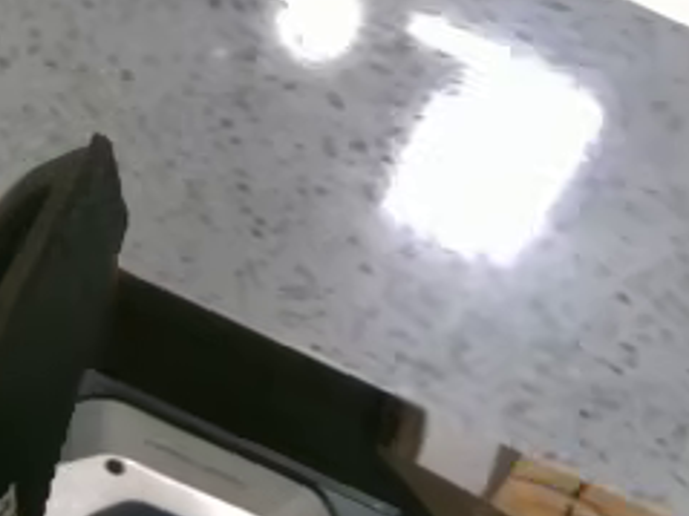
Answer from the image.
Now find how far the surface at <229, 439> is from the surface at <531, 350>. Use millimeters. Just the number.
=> 150
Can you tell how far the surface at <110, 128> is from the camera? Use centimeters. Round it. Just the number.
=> 26
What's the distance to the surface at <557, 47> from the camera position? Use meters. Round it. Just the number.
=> 0.23
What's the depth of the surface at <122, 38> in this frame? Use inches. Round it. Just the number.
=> 10
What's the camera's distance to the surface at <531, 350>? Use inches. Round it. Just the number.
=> 10
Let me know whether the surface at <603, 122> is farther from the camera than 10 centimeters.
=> yes
